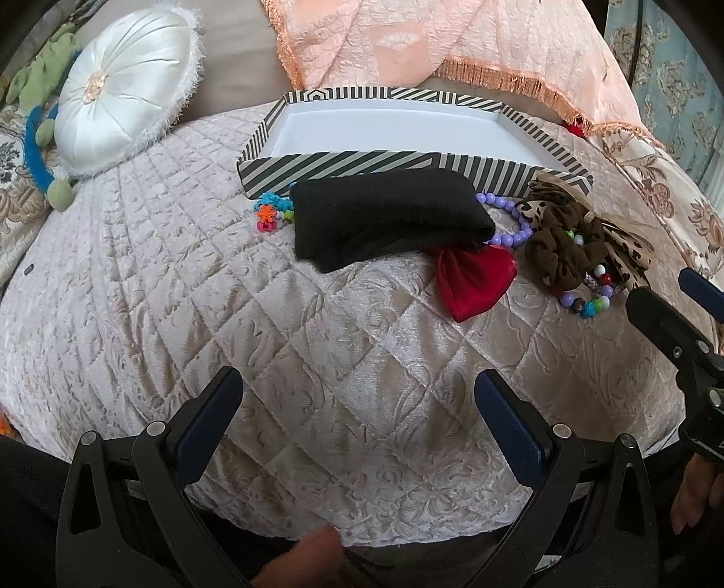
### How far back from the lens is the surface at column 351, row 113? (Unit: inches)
Around 12.5 inches.

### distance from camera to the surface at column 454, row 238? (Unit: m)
Around 0.139 metres.

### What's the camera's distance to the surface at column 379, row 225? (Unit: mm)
Around 139 millimetres.

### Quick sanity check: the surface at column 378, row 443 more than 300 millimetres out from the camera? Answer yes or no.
No.

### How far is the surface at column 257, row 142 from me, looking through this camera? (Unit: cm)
Around 21.6 centimetres.

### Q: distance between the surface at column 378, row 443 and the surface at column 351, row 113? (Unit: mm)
Around 374 millimetres.

